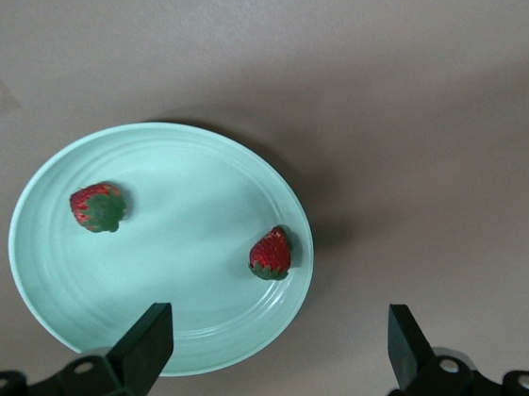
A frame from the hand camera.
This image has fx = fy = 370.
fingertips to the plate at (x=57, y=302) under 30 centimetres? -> Yes
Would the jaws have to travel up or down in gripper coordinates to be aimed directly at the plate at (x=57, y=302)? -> Down
